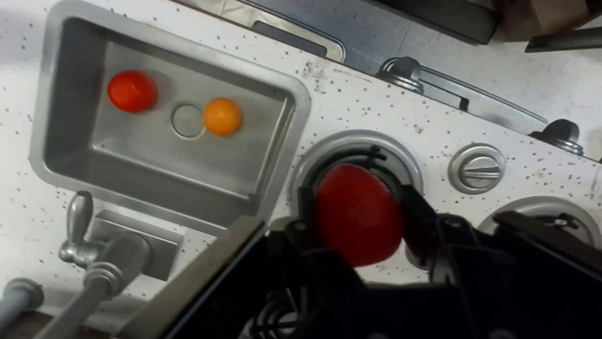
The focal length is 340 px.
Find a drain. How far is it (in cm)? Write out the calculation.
Location: (188, 121)
Edges: (184, 103), (189, 137)
Span in the image = sqrt((189 - 184)^2 + (137 - 103)^2) = 34 px
Real span: about 3.9 cm
Distance from the camera = focal length * real span / span in the image = 340 * 3.9 / 34 = 39.0 cm
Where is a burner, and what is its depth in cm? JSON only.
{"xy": [343, 154], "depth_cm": 34.9}
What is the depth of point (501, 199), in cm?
36.7
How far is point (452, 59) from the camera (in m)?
0.91
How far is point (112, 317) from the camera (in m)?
0.43
